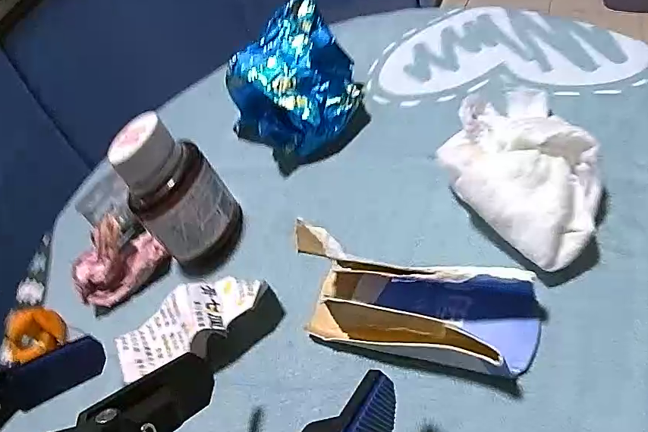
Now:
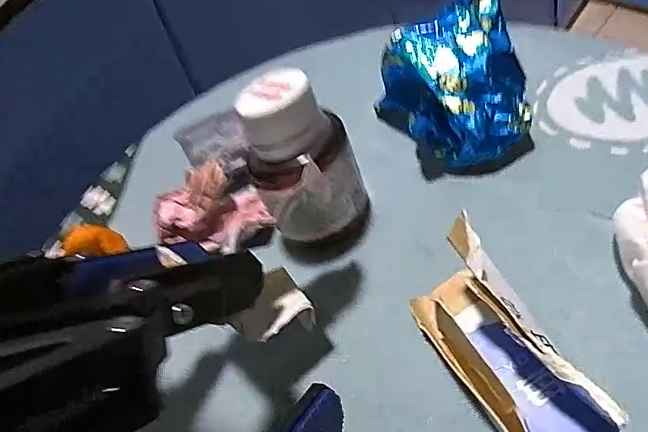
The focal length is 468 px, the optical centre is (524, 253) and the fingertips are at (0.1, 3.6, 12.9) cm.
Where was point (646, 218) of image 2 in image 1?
[463, 143]
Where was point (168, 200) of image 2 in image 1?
[82, 263]
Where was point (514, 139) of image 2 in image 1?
[348, 116]
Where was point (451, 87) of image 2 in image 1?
[282, 89]
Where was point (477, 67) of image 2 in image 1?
[302, 64]
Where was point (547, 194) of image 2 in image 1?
[384, 154]
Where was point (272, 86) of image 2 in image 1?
[133, 132]
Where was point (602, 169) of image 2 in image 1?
[431, 118]
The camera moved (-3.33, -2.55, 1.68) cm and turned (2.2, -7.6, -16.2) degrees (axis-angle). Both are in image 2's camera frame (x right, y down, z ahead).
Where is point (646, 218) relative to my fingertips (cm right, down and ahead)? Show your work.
In image 1: (463, 143)
Lens distortion: small
Corrected for the turn = (463, 143) rotated by (-2.2, 7.6, 16.2) degrees = (555, 158)
Parallax in x = 555 - 646 = -91 px
Pixels from centre = 555 - 524 = 31 px
Depth = (focal length · move right - pixels from centre · move ahead) / parallax = (468 · (-3.33) - 31 · 1.68) / (-91) = (-1558.44 - 52.08) / (-91) = -1610.52 / (-91) = 17.7 cm
Right of the camera = (x - centre x) · depth / focal length = (646 - 524) · 17.7 / 468 = 4.6 cm
Down from the camera = (y - centre y) · depth / focal length = (218 - 253) · 17.7 / 468 = -1.3 cm
From the fingertips = (right, down, depth) - fingertips = (4.6, -1.3, 17.7) - (0.1, 3.6, 12.9) = (4.5, -4.9, 4.8) cm
Between the fingers? no
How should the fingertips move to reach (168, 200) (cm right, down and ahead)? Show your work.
In image 1: (82, 263)
Lens distortion: too large to triangulate
Depth ≈ 18.0 cm
Right of the camera ≈ -17.5 cm
Down from the camera ≈ -2.6 cm
From the fingertips = (right, down, depth) - fingertips = (-17.5, -2.6, 18.0) - (0.1, 3.6, 12.9) = (-17.6, -6.2, 5.1) cm
Between the fingers? no
